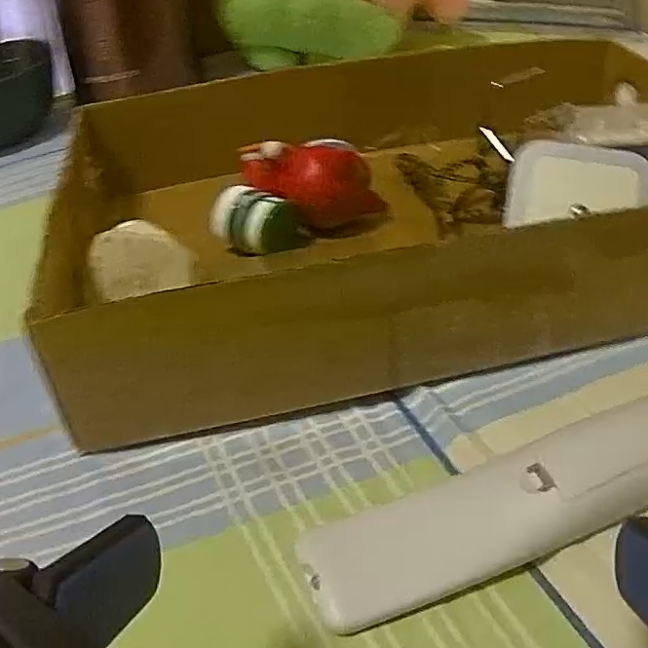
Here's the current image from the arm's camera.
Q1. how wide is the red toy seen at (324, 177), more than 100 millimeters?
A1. nope

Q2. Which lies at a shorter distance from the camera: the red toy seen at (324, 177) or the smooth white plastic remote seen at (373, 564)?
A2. the smooth white plastic remote

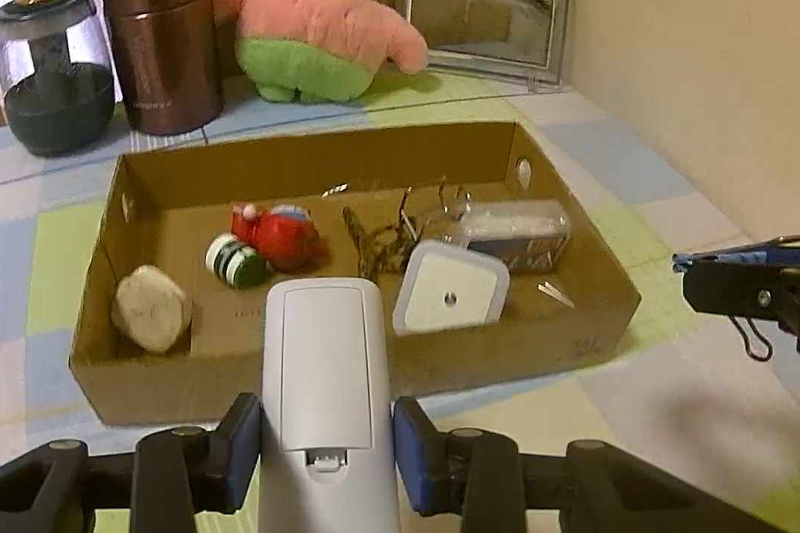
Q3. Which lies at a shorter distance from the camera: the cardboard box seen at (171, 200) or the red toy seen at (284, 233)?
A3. the red toy

